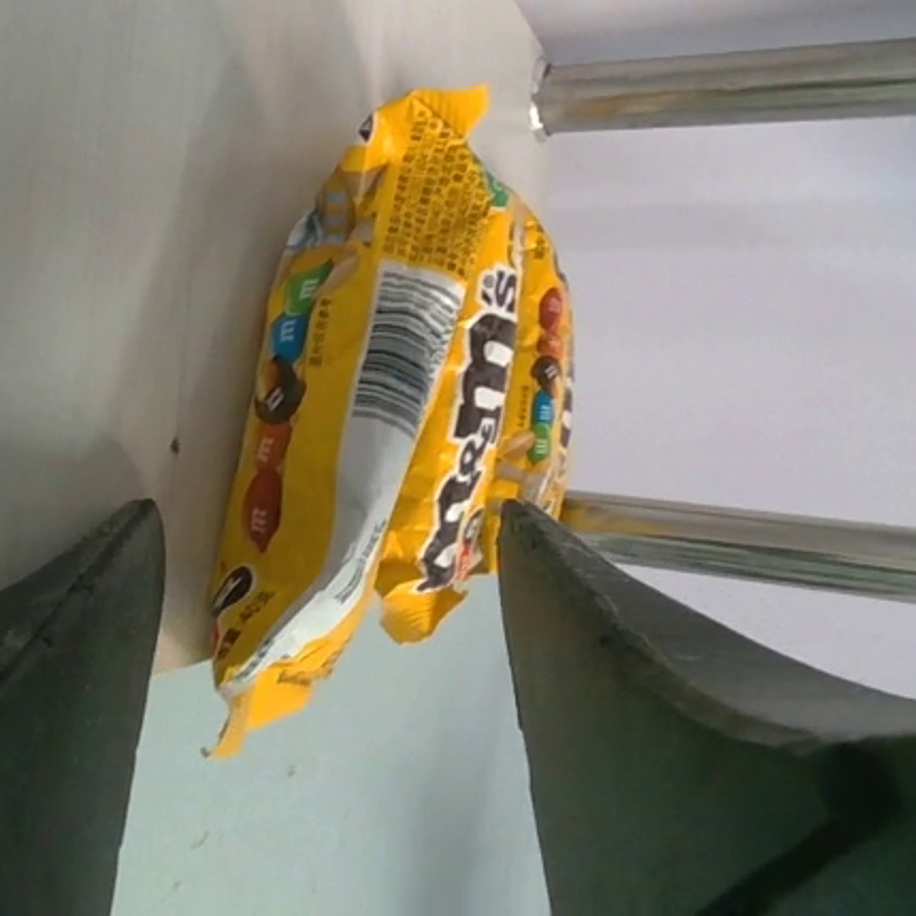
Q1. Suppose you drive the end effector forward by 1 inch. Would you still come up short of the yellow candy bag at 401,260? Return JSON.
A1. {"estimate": true}

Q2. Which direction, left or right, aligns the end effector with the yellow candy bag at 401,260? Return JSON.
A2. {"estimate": "right"}

